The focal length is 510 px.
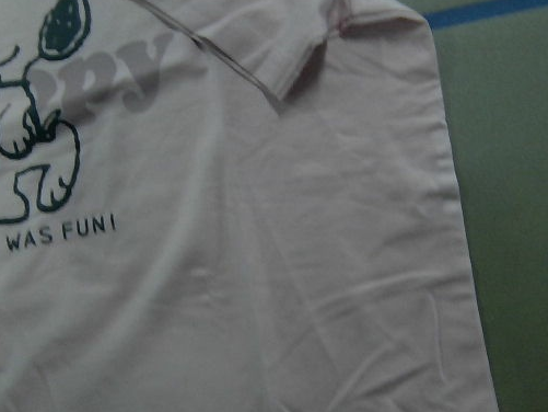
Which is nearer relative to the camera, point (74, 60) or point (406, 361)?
point (406, 361)

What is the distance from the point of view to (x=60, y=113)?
299mm

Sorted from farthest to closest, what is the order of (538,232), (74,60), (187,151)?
(74,60), (187,151), (538,232)

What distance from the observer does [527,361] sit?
0.794 feet

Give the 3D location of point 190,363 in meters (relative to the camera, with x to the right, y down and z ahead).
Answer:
(-0.044, 0.084, 0.270)

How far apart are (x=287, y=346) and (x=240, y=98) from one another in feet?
0.448

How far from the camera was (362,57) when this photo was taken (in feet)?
0.885

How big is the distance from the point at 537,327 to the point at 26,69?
12.51 inches

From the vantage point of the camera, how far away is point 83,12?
0.306 m

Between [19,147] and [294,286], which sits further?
[19,147]

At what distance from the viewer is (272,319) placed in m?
0.264

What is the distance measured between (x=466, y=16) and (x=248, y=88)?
0.121 meters

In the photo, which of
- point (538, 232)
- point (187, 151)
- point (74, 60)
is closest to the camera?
point (538, 232)

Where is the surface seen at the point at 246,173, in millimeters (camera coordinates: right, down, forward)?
(-15, -18, 275)

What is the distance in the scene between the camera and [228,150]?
0.278 m

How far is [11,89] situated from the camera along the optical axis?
1.011ft

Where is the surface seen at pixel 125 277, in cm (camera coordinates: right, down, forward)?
(-8.3, 4.0, 28.1)

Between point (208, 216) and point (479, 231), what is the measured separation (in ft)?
0.463

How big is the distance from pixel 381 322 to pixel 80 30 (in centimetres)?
24.2

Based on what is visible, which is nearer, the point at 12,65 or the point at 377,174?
the point at 377,174

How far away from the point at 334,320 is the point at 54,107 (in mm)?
202

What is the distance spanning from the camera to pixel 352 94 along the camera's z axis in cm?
26.9

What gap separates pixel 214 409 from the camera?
265mm
